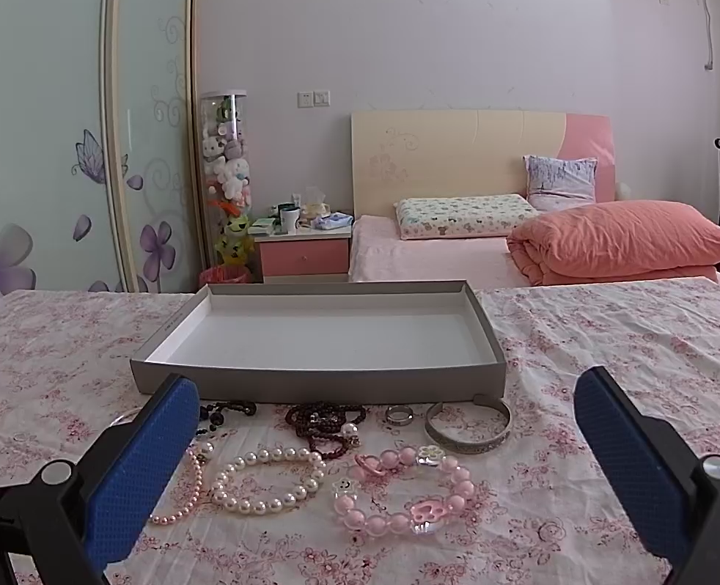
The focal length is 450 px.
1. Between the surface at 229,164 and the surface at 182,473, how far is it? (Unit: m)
2.11 m
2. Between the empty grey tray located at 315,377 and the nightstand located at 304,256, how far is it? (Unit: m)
1.83 m
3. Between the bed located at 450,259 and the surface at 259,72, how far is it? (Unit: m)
1.47 m
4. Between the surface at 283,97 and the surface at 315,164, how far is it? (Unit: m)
0.41 m
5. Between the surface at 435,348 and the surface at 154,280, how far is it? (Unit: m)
1.77 m
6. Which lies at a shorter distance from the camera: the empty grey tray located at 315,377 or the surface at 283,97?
the empty grey tray located at 315,377
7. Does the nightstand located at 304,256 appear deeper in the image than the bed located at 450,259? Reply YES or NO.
YES
